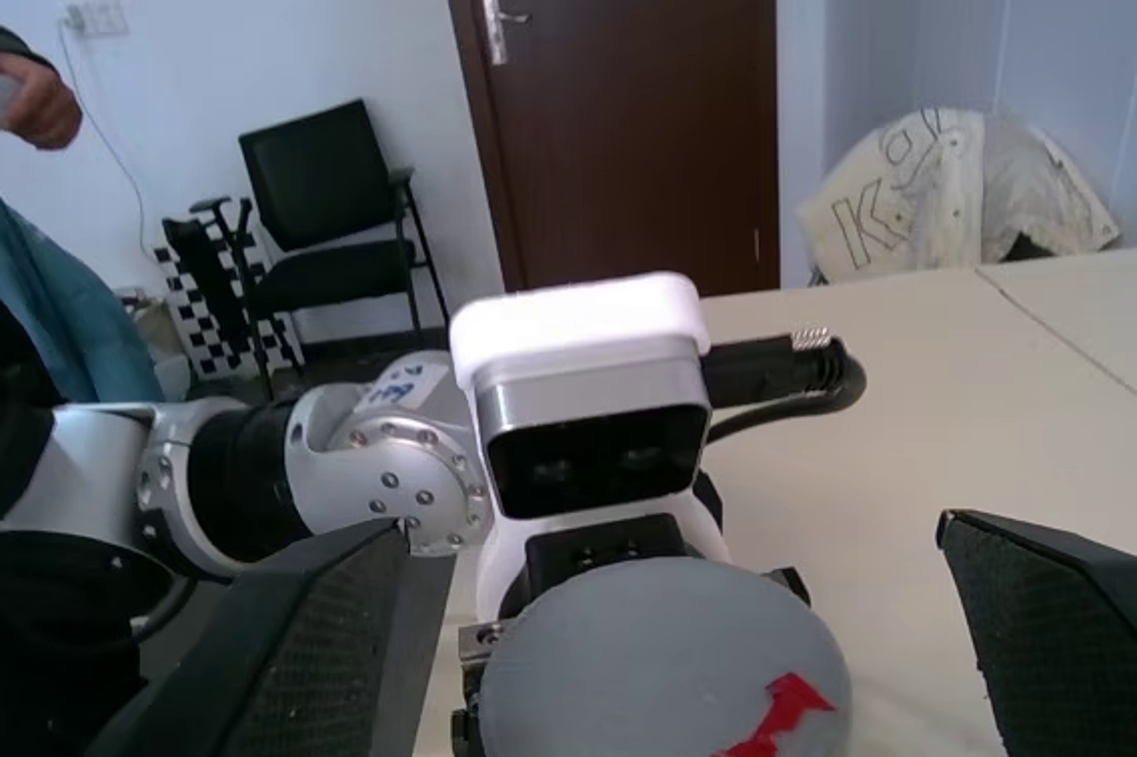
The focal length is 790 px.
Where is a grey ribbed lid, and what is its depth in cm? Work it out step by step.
Pixel: (635, 671)
Endpoints: (481, 718), (849, 718)
Span in the image = 849 - 481 = 368 px
True span ≈ 4.0 cm
Distance from the camera = focal length * true span / span in the image = 790 * 4.0 / 368 = 8.6 cm
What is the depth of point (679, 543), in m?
0.163
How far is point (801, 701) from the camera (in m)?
0.083
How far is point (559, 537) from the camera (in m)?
0.165
